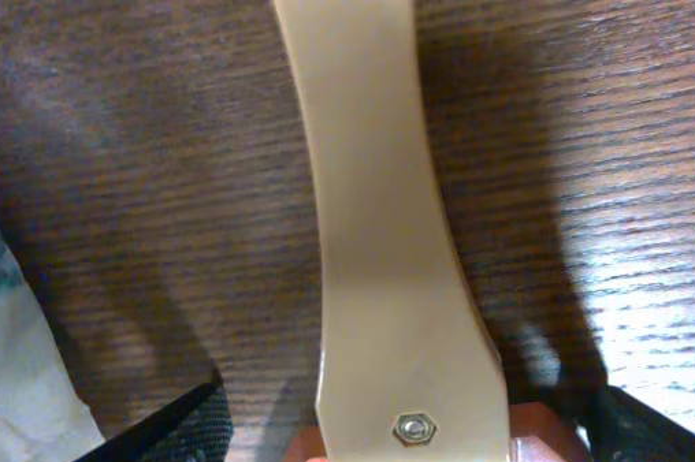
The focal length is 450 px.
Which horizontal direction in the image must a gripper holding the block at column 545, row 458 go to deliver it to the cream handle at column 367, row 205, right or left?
left

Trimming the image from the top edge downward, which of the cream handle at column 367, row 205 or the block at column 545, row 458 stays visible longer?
the block

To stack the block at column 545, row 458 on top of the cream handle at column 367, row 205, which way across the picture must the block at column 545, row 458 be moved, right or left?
left

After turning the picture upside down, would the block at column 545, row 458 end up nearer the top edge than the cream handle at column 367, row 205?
yes

